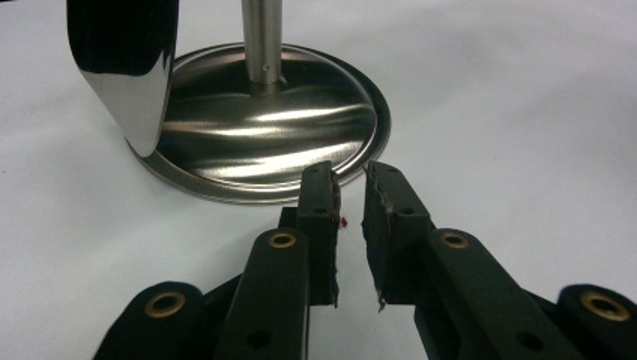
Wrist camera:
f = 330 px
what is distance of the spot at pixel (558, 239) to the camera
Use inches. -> 6 inches
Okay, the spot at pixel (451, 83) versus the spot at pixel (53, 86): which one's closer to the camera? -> The spot at pixel (53, 86)
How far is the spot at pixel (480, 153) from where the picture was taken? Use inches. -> 7 inches
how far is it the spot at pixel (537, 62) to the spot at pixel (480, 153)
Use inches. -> 6 inches
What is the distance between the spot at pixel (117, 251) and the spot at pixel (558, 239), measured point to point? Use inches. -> 7 inches
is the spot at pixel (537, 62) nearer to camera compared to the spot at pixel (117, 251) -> No
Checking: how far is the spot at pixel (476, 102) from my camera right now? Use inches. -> 8 inches
